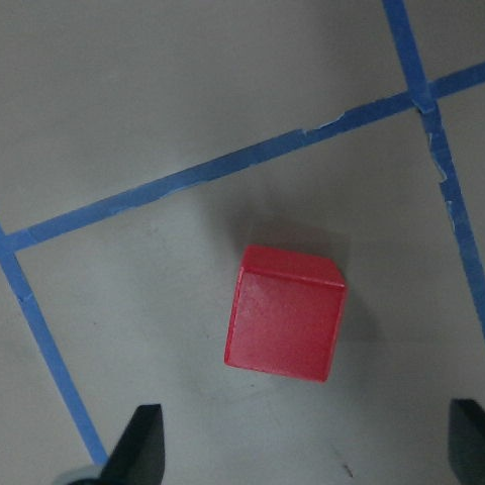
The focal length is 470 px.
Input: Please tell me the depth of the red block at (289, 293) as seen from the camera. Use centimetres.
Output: 20.7 centimetres
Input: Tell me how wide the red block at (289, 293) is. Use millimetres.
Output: 48 millimetres
